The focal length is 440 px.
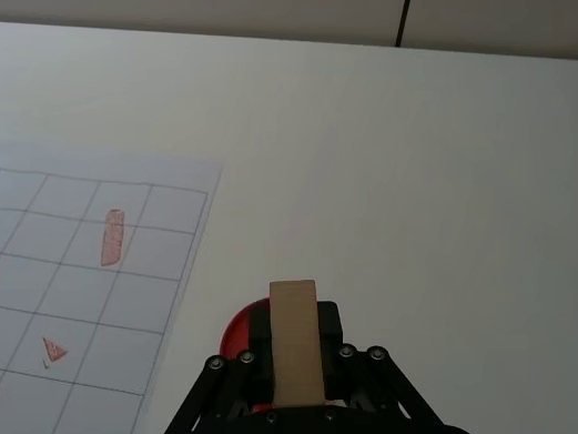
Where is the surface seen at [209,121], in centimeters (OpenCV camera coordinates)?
(-6.3, -7.5, 34.0)

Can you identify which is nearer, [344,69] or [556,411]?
[556,411]

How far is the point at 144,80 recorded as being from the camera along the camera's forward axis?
0.363 meters

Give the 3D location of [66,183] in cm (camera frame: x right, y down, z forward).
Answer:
(-16.1, -2.4, 31.0)

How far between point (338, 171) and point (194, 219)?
0.108m

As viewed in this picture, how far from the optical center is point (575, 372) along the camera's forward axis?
0.246 metres

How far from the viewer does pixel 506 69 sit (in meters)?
0.364

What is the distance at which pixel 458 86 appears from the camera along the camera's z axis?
35.6cm

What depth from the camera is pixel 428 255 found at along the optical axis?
283mm

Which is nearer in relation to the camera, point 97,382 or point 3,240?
point 97,382

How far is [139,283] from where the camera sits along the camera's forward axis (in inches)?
10.67

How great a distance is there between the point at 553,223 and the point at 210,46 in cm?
30.7

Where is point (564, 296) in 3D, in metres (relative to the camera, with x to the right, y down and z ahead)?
(0.168, 0.049, 0.269)

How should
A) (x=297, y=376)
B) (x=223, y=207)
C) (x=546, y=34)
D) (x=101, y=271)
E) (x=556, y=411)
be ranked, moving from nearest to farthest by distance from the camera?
(x=297, y=376)
(x=556, y=411)
(x=101, y=271)
(x=223, y=207)
(x=546, y=34)

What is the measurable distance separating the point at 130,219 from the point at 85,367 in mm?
98

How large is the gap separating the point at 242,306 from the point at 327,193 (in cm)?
9.9

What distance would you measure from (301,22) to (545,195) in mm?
242

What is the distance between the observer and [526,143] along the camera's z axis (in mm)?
327

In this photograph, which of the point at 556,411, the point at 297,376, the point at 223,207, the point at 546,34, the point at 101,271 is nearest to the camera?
the point at 297,376

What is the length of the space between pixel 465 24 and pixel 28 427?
417 mm

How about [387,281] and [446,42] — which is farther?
[446,42]

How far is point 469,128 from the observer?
1.097ft

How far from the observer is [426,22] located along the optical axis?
36.6 cm
